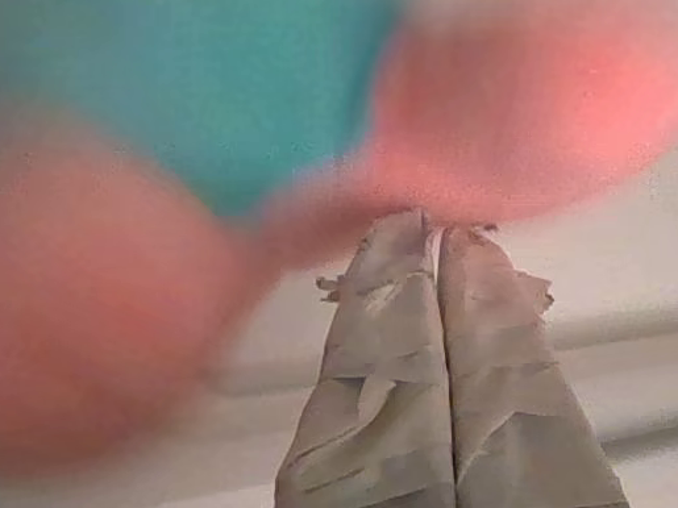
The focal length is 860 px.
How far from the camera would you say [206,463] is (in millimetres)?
205

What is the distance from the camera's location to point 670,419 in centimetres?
26.8

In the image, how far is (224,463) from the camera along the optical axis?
207mm

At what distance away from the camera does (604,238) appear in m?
0.266

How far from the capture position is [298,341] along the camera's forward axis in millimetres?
211

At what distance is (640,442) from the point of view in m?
0.261
